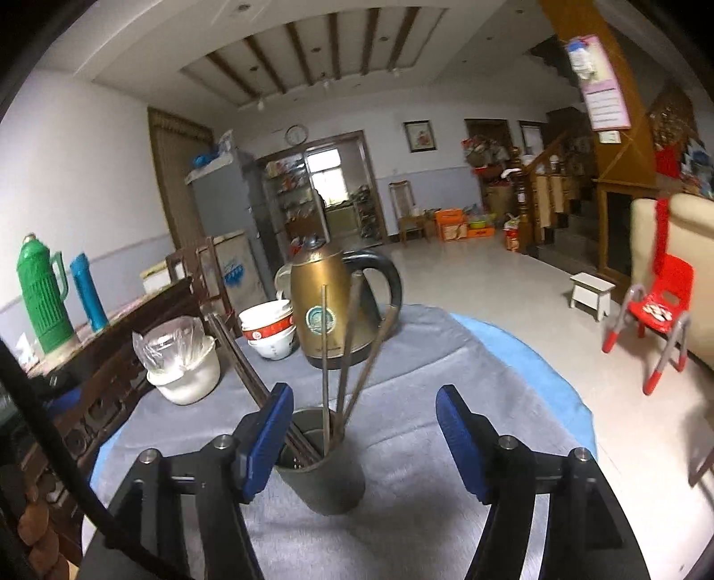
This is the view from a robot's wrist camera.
1. Of pixel (344, 95) and pixel (174, 365), which lies nearer to the camera?
pixel (174, 365)
2. How distant is pixel (344, 95) from pixel (514, 174)?
304 cm
3. Of the two, pixel (306, 536) and pixel (514, 174), which is closest to the camera?
pixel (306, 536)
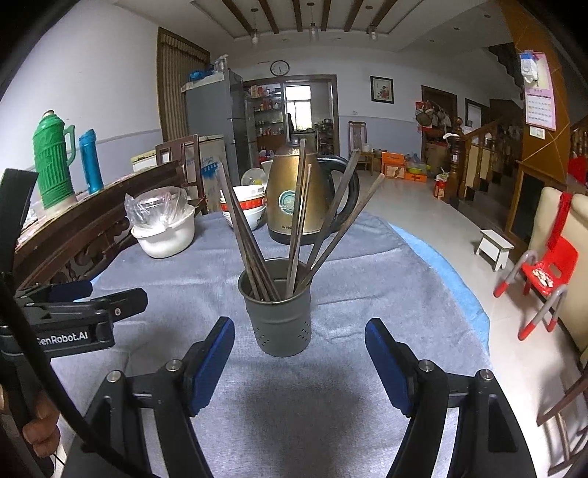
4. Of pixel (286, 294) and pixel (387, 384), which lies nearer to the camera?
pixel (387, 384)
5. How distant is pixel (164, 323) from pixel (196, 211)?
123 cm
6. Of the two, pixel (271, 309) and pixel (144, 181), which is closest to the camera?
pixel (271, 309)
